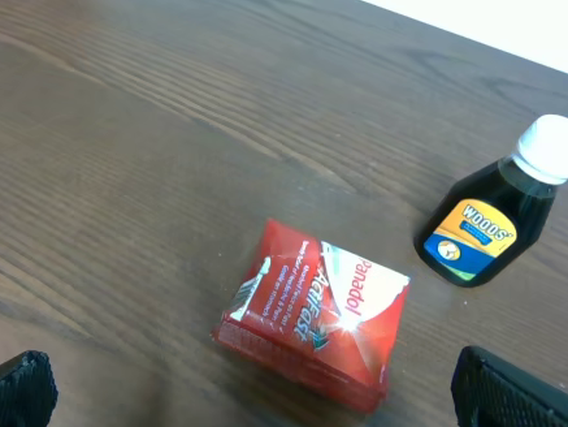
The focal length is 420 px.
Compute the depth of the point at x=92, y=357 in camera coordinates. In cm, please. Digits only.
19.9

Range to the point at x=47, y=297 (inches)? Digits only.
8.4

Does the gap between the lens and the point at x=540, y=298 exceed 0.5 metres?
no

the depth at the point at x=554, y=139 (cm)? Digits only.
21.2

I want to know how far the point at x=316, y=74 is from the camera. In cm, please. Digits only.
41.4

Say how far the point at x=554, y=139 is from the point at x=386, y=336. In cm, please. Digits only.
12.3

